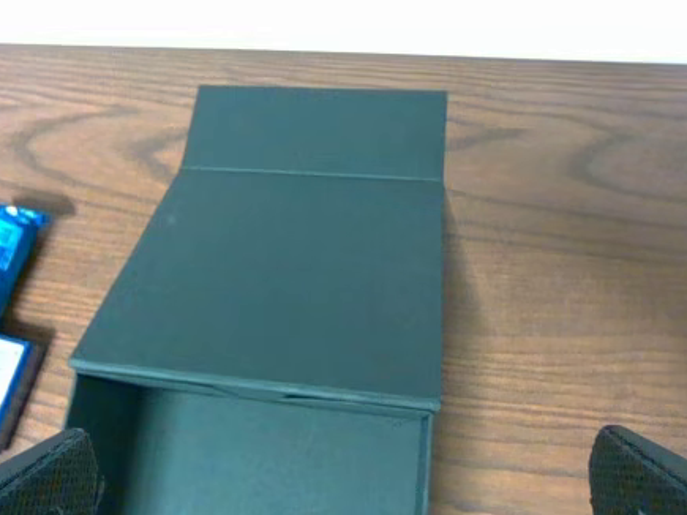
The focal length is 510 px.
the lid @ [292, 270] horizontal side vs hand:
left
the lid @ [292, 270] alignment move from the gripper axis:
0.029 meters to the left / 0.060 meters down
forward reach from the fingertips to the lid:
0.233 meters
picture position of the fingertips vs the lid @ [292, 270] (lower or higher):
lower
